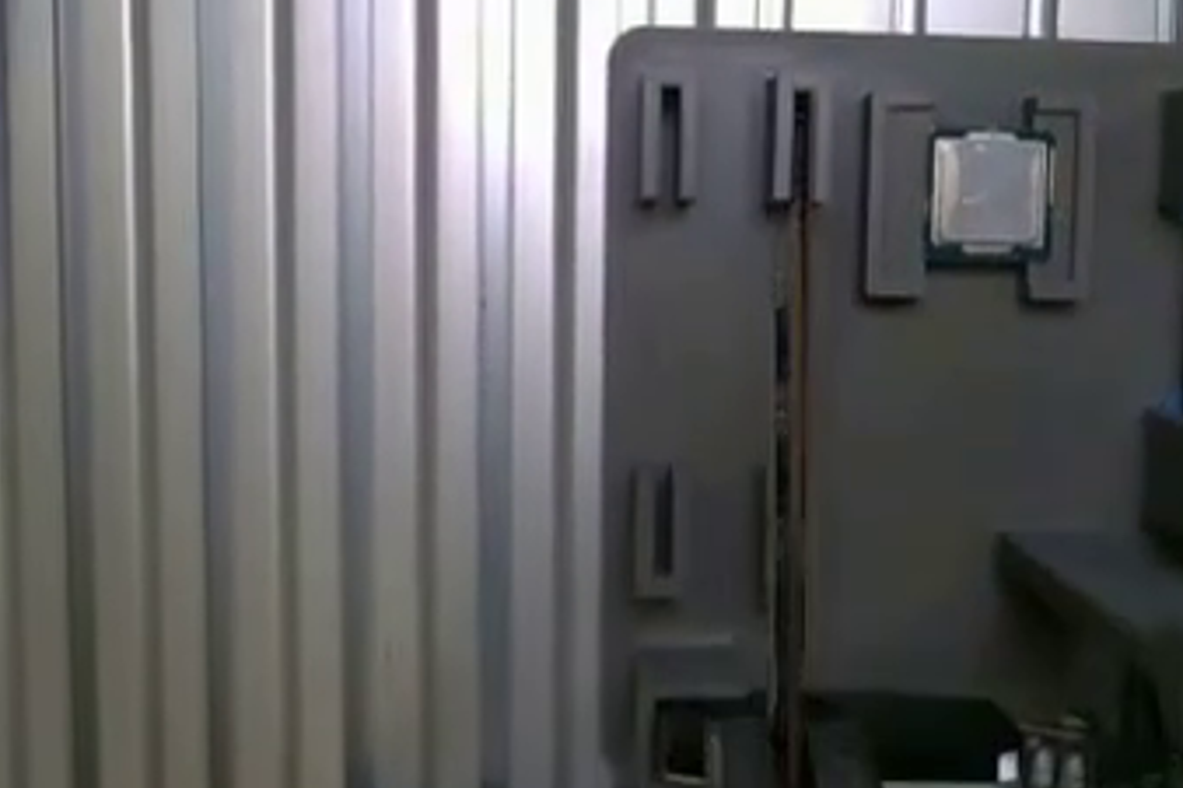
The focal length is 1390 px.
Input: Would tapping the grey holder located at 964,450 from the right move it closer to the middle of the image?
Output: yes
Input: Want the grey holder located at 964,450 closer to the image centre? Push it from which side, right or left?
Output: right
